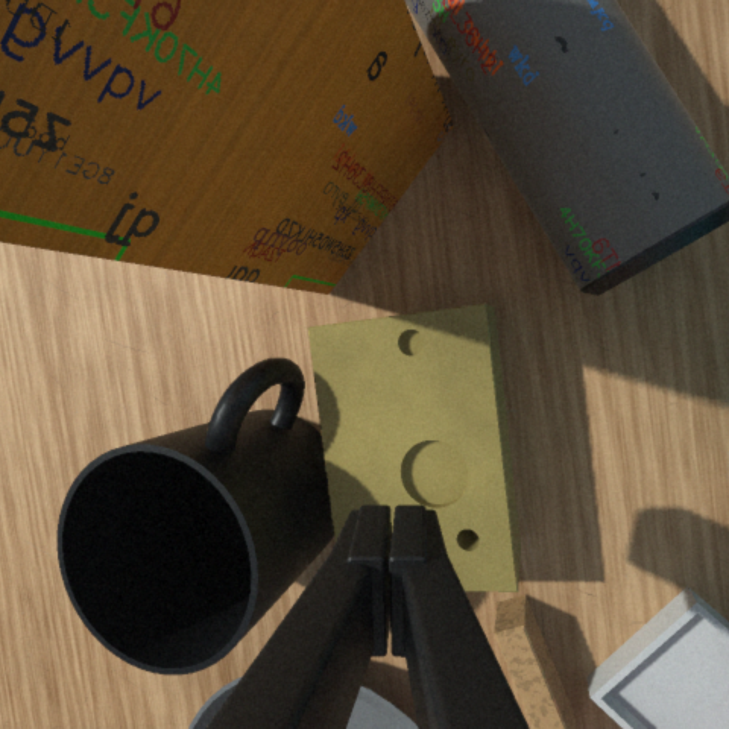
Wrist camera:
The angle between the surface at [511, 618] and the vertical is 0 degrees.
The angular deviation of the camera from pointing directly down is 20 degrees.
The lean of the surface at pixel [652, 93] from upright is 55 degrees.
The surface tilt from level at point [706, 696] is 0 degrees.
